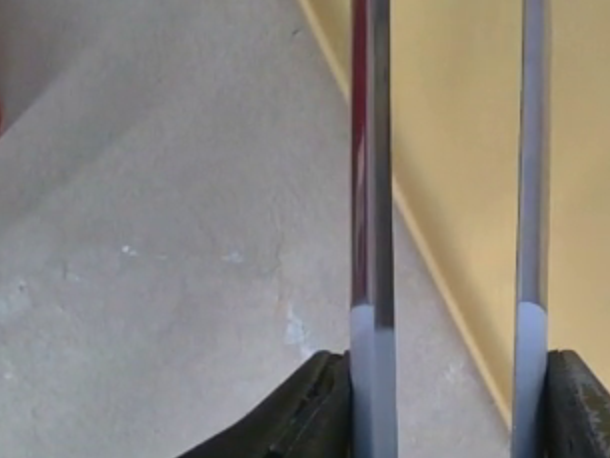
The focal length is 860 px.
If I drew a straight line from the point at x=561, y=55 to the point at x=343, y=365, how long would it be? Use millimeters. 143 millimeters
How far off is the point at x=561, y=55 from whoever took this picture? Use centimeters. 23.8 centimeters
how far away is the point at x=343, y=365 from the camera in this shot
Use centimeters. 13.3 centimeters
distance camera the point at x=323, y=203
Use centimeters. 24.7 centimeters
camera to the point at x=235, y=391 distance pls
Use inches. 10.1 inches
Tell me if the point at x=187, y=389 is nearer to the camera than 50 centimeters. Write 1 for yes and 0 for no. 1
